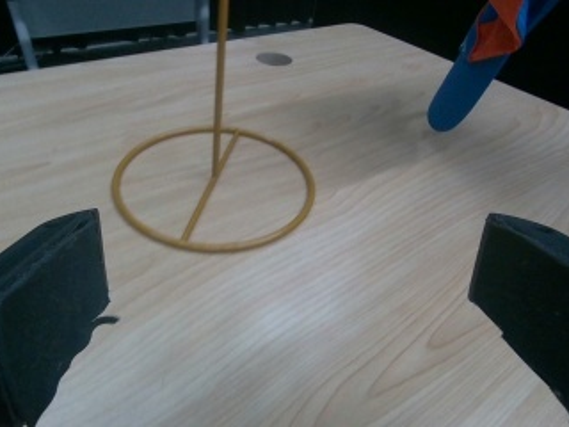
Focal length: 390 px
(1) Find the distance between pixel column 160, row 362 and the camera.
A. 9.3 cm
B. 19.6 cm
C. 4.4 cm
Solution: B.
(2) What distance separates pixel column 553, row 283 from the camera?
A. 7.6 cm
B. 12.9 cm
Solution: A.
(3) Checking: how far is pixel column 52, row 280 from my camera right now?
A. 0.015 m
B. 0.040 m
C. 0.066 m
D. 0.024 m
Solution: C.
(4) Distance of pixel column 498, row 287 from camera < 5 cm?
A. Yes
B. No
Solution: B.
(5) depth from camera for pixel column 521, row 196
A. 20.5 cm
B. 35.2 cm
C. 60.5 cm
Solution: B.
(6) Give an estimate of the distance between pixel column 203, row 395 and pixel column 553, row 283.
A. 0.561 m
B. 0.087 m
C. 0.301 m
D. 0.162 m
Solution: D.
